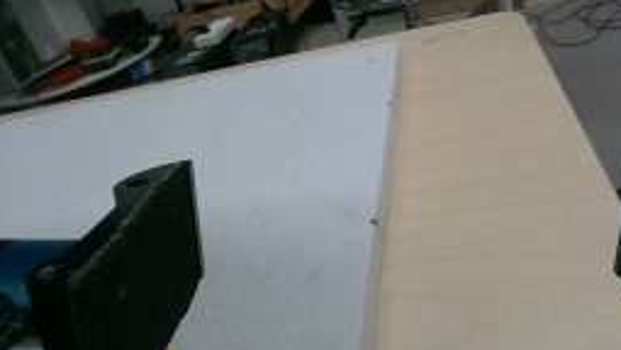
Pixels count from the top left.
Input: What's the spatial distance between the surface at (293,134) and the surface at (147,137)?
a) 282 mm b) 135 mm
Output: b
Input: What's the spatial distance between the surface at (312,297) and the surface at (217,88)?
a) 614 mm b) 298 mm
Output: b
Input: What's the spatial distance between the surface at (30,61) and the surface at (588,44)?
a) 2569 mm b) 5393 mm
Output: a
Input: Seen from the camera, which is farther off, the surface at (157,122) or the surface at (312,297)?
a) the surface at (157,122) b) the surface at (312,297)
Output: a
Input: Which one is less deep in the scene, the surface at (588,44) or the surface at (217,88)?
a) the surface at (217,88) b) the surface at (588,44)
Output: a
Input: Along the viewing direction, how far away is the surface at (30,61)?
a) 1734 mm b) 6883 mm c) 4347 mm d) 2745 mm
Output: d
